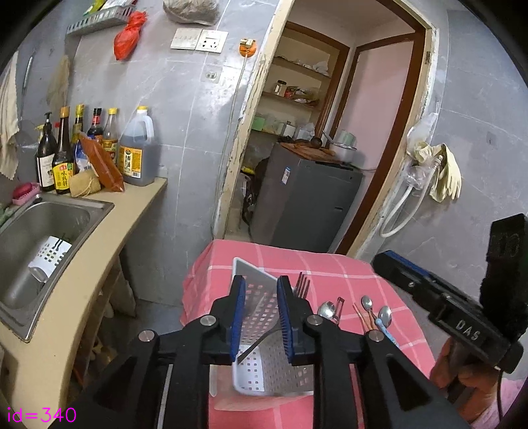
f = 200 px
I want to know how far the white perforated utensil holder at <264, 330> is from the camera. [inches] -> 8.8 in
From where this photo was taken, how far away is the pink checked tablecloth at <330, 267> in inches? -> 17.9 in
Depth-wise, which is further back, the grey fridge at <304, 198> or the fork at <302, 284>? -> The grey fridge
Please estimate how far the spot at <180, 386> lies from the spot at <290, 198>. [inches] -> 45.6 in
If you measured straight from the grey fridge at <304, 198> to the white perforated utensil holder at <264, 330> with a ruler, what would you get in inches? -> 40.7 in
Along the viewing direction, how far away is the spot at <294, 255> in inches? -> 18.5 in
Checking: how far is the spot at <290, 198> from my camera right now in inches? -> 45.7 in
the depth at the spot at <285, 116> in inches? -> 70.8 in
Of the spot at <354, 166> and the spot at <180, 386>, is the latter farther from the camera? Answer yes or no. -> No
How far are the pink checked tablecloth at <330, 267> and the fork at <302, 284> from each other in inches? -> 4.2 in
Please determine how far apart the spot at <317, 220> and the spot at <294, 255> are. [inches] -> 34.7 in
